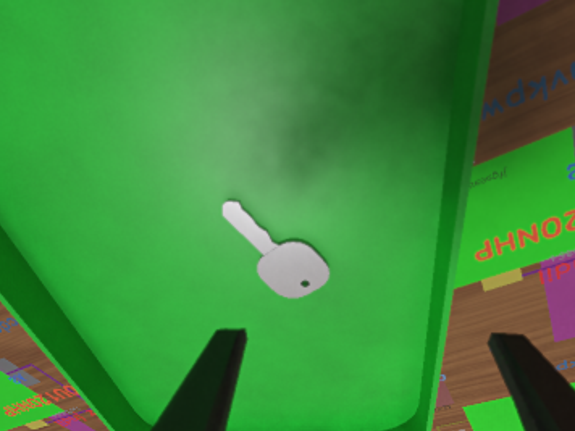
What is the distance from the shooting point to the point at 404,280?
0.15 metres

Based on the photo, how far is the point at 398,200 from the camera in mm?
132

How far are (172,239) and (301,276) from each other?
0.06 meters

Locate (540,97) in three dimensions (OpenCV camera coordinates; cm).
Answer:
(8.1, -3.7, 11.2)

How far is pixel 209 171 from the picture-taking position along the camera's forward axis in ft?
0.44

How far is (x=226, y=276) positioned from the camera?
0.16 m

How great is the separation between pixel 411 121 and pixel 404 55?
2.0 cm

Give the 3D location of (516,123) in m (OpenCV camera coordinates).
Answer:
(0.076, -0.030, 0.117)

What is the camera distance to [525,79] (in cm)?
11.0

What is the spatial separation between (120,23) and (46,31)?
2.3 centimetres

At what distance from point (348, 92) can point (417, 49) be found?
0.02 metres

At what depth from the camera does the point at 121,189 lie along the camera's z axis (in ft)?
0.46

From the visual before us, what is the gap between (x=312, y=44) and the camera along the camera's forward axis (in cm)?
10.9

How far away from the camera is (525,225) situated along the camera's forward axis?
13.5 cm
